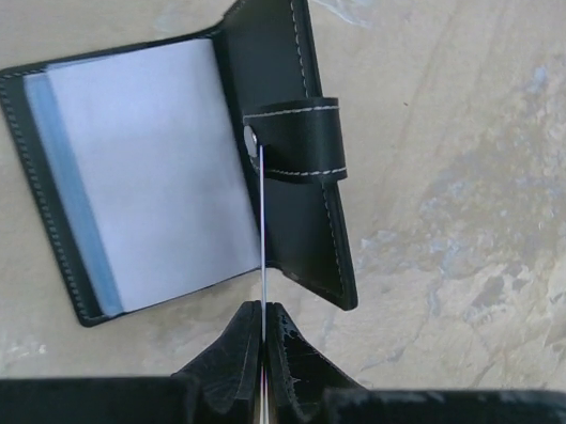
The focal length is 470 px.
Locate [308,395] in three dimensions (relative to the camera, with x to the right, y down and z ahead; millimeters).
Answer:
(4, 30, 74)

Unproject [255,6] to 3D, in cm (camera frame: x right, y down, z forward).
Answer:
(-0.9, -6.3, 14.5)

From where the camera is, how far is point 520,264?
257mm

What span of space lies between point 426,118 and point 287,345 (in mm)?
164

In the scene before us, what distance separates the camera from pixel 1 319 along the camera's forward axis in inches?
7.14

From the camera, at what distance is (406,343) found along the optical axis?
0.240m

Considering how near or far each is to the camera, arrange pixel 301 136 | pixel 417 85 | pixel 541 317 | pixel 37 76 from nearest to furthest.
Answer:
1. pixel 301 136
2. pixel 37 76
3. pixel 417 85
4. pixel 541 317

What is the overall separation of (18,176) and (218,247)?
0.274 feet

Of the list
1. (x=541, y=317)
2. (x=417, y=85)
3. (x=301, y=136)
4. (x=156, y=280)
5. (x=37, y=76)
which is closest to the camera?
(x=301, y=136)

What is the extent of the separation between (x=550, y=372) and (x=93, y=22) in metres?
0.302

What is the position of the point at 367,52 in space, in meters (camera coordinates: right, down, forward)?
(0.038, -0.072, 0.217)

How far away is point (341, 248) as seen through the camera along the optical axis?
134 mm

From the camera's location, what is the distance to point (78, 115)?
0.584 feet

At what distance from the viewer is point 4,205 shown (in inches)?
7.00

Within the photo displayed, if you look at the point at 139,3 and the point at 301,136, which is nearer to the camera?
the point at 301,136

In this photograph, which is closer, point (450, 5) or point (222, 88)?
point (222, 88)

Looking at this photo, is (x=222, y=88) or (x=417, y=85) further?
(x=417, y=85)

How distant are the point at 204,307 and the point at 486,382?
0.168 meters

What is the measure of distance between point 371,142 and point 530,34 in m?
0.103

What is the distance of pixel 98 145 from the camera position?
18.1cm

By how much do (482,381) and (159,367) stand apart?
0.178m

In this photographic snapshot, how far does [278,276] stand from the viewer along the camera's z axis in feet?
0.706

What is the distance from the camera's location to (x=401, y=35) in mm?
221
